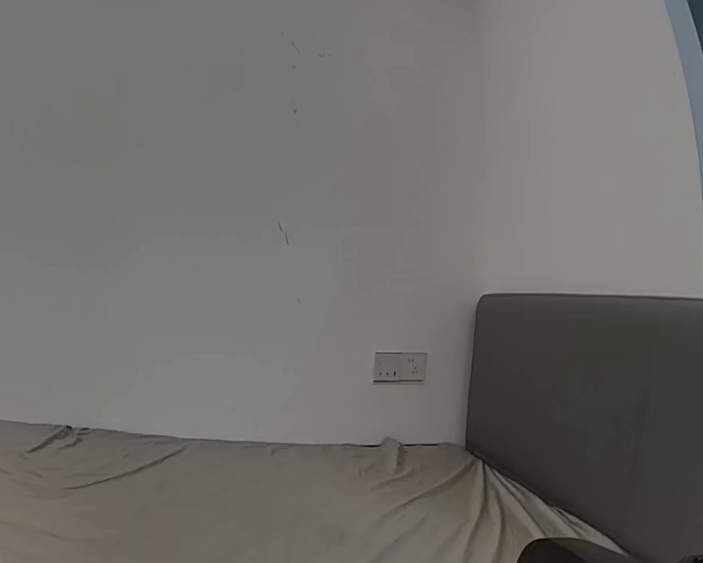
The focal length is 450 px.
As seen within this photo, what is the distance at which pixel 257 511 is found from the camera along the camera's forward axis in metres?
0.865

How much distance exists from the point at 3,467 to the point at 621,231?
1.567m

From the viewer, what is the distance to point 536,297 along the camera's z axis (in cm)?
116.7

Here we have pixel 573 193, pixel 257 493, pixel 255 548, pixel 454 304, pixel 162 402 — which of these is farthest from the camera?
pixel 454 304

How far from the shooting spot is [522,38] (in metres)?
1.287

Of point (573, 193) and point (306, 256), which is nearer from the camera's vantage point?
point (573, 193)

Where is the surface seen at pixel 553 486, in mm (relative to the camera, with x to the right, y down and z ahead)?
(508, 474, 967)

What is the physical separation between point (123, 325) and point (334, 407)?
0.700m

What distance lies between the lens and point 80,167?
3.934 ft

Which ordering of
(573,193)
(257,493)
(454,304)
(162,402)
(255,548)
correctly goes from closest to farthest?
1. (255,548)
2. (257,493)
3. (573,193)
4. (162,402)
5. (454,304)

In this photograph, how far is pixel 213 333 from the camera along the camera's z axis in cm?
129.6

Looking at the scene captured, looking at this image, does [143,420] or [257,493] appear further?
[143,420]

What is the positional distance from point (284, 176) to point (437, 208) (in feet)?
1.653

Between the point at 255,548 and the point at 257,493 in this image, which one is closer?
the point at 255,548

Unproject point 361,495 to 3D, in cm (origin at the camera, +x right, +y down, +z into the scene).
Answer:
(3.8, 50.5, 100.1)

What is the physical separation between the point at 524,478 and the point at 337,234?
0.885 metres

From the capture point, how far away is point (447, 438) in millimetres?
1484

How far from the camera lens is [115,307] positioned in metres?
1.221

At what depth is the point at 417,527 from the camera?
853mm

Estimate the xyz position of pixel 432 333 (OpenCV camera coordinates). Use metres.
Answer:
(0.267, 0.166, 1.470)

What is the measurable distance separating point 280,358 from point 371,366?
29.0 cm

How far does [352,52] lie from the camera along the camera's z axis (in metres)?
1.426

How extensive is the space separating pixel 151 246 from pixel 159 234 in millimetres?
40
